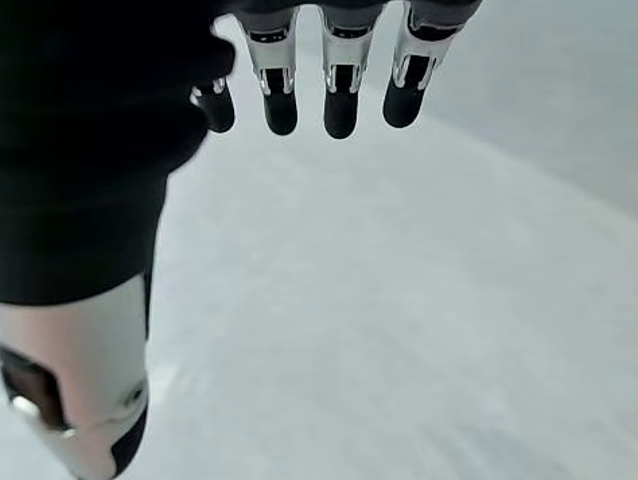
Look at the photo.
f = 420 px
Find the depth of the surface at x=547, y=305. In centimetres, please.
Approx. 42.3 cm.
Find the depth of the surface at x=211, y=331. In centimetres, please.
Approx. 31.7 cm.
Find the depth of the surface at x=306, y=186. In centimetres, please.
Approx. 41.6 cm.
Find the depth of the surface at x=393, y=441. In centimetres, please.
Approx. 31.4 cm.
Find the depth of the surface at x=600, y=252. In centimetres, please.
Approx. 48.3 cm.
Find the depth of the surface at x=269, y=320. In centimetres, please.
Approx. 33.4 cm.
